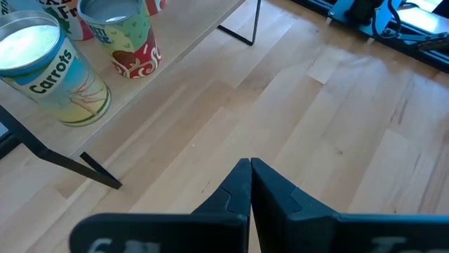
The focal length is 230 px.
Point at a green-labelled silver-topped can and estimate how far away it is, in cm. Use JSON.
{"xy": [45, 69], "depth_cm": 18.9}
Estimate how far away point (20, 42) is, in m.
0.19
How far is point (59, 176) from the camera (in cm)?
38.2
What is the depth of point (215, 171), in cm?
39.1
